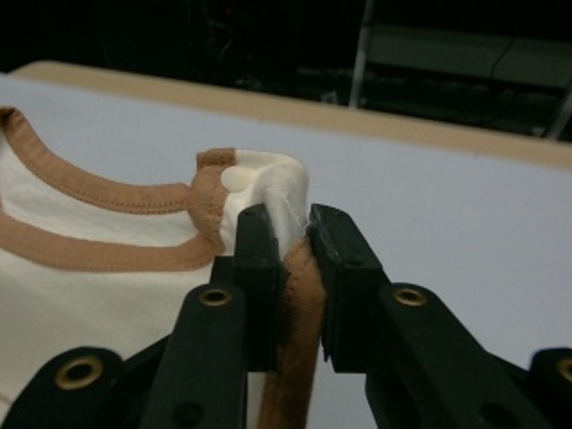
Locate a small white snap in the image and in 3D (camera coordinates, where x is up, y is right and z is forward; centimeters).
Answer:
[235,179], at (1.1, -1.6, 11.7)

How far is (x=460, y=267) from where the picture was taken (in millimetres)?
253

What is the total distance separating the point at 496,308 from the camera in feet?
0.758

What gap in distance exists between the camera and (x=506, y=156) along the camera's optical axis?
356 millimetres

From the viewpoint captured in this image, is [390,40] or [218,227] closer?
[218,227]

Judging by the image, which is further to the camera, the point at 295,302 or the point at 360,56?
the point at 360,56

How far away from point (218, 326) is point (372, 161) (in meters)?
0.295

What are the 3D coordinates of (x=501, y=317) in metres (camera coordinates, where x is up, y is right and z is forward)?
(-0.058, 0.121, 0.226)

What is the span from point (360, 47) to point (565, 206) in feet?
4.351

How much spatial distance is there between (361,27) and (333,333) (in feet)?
5.113

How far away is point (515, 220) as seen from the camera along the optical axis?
0.288m

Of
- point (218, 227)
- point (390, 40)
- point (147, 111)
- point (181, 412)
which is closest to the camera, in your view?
point (181, 412)

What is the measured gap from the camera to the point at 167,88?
487mm

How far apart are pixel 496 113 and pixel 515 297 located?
1.598 meters

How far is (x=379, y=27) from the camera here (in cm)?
143.5

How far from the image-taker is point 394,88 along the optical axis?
5.602 feet

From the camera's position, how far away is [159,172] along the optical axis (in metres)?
0.319

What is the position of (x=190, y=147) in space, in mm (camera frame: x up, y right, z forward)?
(61, -87, 349)
